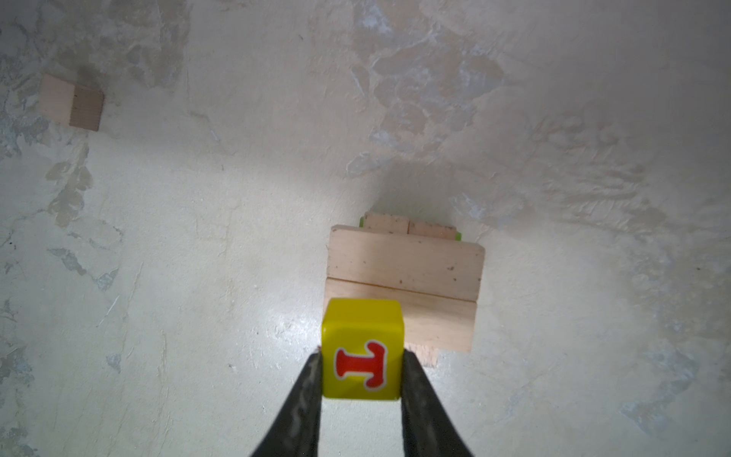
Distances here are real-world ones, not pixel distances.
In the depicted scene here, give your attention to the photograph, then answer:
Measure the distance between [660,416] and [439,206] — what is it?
193 mm

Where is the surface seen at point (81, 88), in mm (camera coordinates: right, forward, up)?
(-210, 193, 95)

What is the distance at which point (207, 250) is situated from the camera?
0.207 m

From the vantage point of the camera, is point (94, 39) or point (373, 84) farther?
point (94, 39)

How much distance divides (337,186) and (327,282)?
0.075 m

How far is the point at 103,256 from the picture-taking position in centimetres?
22.3

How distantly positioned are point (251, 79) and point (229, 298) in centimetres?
15.8

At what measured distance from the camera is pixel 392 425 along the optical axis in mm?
198

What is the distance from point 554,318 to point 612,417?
7.4 cm

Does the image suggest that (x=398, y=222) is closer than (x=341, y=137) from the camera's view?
Yes

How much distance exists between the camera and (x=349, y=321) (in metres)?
0.091

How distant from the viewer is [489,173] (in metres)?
0.170

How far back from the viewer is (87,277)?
22.8 centimetres

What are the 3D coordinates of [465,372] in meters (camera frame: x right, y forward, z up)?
(0.075, 0.185, -0.100)

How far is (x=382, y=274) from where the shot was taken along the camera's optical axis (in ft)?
0.421

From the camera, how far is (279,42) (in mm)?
183

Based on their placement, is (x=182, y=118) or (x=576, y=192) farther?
(x=182, y=118)
